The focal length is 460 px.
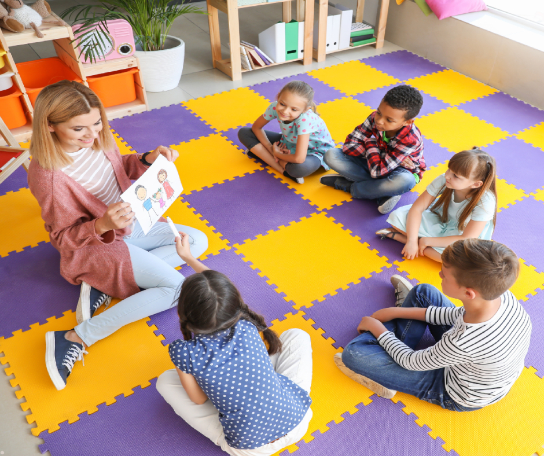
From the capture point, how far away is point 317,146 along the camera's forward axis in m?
3.65

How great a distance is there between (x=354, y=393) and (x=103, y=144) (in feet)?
6.03

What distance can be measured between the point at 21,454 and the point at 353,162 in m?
2.71

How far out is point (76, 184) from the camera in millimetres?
2287

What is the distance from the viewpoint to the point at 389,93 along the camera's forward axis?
9.98 ft

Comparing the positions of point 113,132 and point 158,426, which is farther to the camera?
point 113,132

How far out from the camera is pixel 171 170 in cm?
249

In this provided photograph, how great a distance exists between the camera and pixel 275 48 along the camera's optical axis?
5.10 meters

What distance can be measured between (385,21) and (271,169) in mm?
3119

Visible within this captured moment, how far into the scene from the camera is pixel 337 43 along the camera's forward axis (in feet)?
17.9

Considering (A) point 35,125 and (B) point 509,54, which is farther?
(B) point 509,54

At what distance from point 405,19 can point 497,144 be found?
2.44 meters

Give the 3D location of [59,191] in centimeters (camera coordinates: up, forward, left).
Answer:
(18, 223, 104)

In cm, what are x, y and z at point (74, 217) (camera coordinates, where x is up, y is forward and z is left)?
(5, 230, 100)

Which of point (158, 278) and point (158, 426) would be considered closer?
point (158, 426)

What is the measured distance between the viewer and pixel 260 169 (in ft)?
12.3

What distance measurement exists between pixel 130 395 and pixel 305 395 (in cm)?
88

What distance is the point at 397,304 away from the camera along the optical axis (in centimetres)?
262

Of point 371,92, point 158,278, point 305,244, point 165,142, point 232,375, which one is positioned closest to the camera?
point 232,375

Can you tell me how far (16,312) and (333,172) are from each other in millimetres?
2473

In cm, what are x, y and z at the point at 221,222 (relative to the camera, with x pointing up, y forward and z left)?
(4, 323, 36)

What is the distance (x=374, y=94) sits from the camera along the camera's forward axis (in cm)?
473

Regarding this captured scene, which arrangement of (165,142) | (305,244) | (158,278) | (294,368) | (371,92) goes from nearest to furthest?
(294,368), (158,278), (305,244), (165,142), (371,92)
